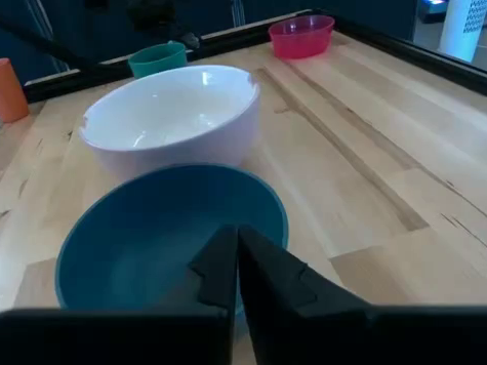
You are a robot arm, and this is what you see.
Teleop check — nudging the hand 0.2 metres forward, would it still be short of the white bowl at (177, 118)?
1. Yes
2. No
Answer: 1
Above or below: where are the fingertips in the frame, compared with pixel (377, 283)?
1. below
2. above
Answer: 2
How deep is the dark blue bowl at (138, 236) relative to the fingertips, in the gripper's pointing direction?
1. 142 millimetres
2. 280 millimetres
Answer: 1
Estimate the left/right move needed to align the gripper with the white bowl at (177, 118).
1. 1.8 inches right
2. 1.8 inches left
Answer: 2
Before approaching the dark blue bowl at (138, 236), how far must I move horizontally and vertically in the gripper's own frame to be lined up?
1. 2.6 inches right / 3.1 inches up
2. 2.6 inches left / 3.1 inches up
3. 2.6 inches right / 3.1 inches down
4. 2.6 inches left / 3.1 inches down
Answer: 4
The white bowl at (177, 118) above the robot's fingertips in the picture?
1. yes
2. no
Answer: 1
